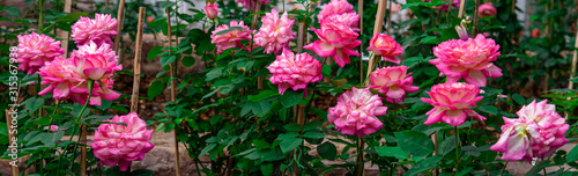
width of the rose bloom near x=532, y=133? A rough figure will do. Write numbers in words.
eleven centimetres

